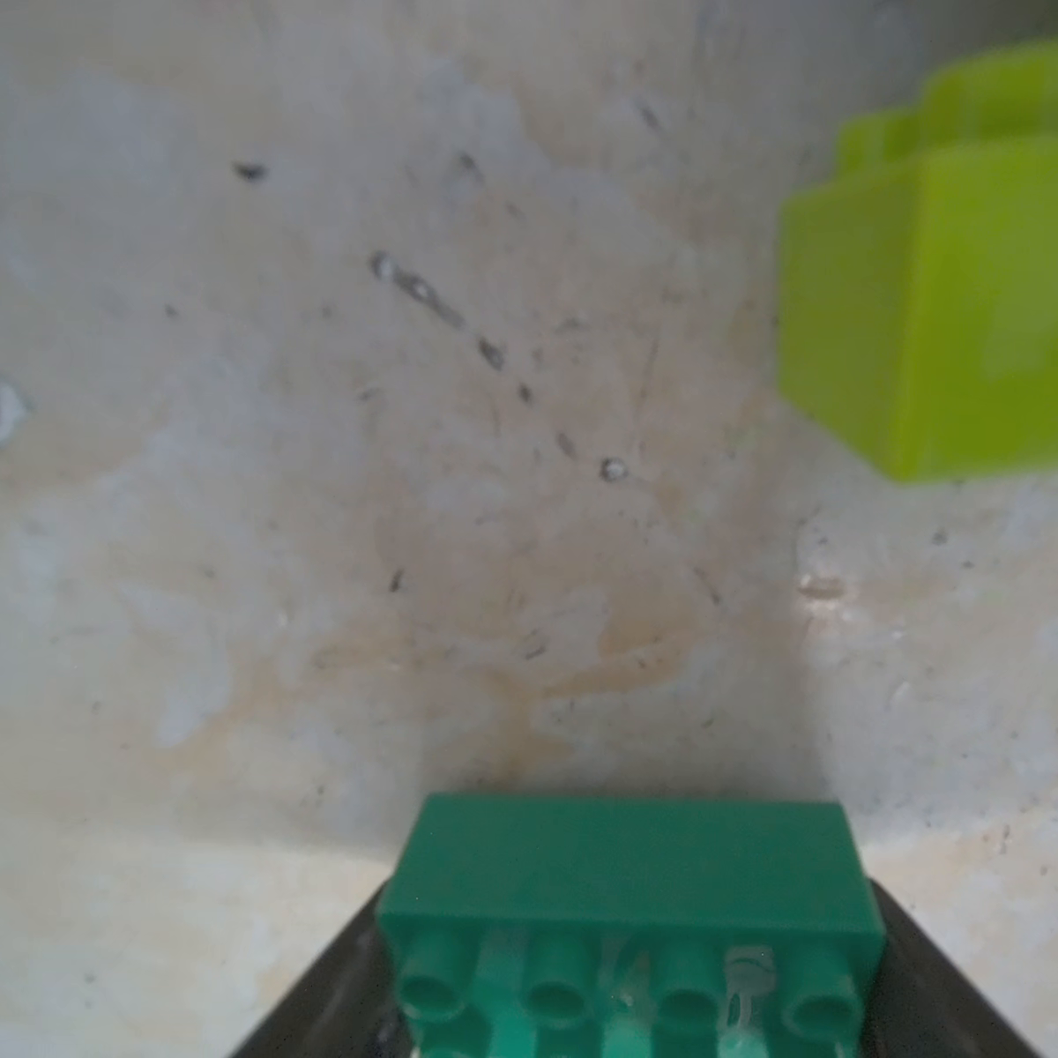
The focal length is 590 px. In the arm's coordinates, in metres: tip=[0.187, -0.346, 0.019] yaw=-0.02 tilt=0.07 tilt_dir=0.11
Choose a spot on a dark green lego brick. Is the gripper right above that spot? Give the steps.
Dark green lego brick: pixel (629, 861)
Going straight down, the gripper lands at: (614, 896)
Offset right in the picture ≈ 0.002 m
Offset up in the picture ≈ 0.019 m
Picture right, in the arm's axes = (cos(yaw), sin(yaw)) = (cos(-0.02), sin(-0.02)) = (1.000, -0.020)
Picture up, in the arm's axes = (-sin(yaw), cos(yaw)) = (0.020, 1.000)
Move = offset right · picture right + offset up · picture up = 0.002 · (1.000, -0.020) + 0.019 · (0.020, 1.000) = (0.002, 0.019) m
Target = tip + move = (0.187, -0.346) + (0.002, 0.019) = (0.189, -0.327) m
Length of the move = √(0.002² + 0.019²) = 0.019 m
Lined up (within 0.02 m)? 0.019 < 0.02, so yes
